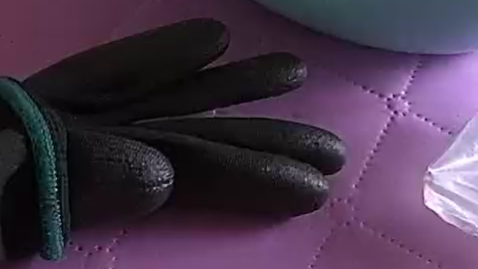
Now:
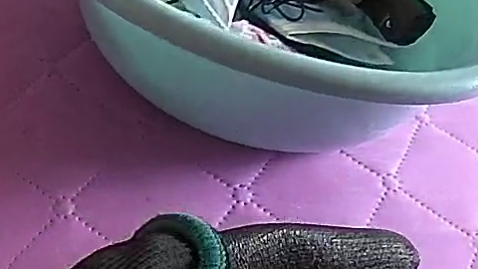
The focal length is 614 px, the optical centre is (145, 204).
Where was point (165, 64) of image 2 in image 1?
out of view
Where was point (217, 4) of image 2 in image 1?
out of view
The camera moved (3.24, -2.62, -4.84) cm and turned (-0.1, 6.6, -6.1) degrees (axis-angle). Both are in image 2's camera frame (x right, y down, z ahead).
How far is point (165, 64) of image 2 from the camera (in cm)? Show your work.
Same point in image 1: out of view, so can't triangulate
Depth by eye: about 25.0 cm
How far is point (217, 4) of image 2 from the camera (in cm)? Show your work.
Same point in image 1: out of view, so can't triangulate
Depth by eye: about 26.9 cm
